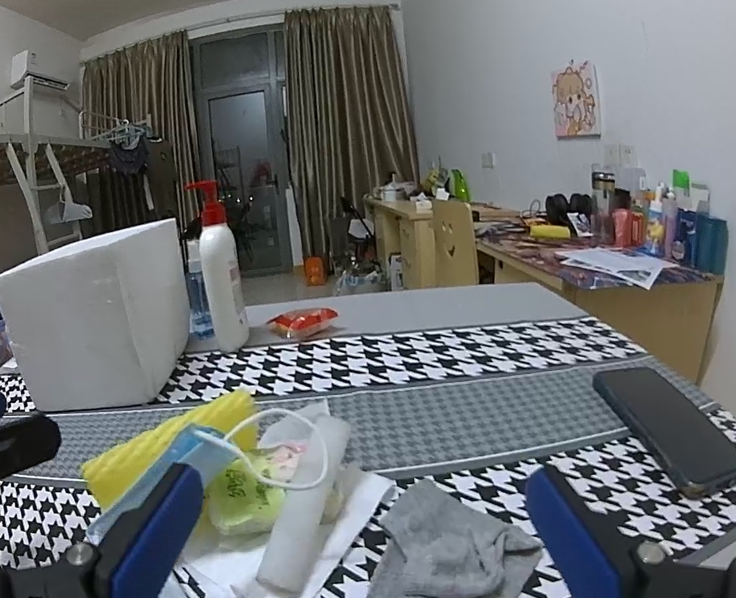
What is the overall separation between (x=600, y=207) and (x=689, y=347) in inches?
19.09

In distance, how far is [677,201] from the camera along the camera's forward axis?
2.803 feet

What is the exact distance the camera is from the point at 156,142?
3107 mm

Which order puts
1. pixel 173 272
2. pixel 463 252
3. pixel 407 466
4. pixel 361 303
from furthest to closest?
pixel 463 252 > pixel 361 303 > pixel 173 272 > pixel 407 466

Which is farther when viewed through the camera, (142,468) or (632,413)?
(632,413)

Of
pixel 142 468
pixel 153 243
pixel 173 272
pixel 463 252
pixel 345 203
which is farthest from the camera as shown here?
pixel 345 203

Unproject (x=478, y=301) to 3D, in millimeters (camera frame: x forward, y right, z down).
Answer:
(566, 159, 2)

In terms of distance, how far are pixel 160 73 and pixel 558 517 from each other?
14.493ft

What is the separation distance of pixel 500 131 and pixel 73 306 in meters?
2.180

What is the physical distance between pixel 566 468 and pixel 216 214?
0.414 m

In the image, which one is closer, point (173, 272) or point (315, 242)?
point (173, 272)

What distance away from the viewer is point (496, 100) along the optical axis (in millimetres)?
1968

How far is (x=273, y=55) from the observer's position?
3.489 meters

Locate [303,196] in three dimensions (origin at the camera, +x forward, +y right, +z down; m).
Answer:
(3.731, -0.608, -0.989)

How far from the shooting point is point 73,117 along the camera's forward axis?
3025 millimetres

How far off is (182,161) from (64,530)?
3.966 meters

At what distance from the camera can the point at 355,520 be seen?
19.7 cm

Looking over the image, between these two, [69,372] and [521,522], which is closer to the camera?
[521,522]

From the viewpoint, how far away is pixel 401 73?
3.544 meters

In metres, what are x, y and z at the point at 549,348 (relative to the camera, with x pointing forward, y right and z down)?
(0.406, 0.198, 0.049)

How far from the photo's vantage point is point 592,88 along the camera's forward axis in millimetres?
1169

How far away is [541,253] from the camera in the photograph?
34.41 inches

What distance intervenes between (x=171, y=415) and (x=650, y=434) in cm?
39.6
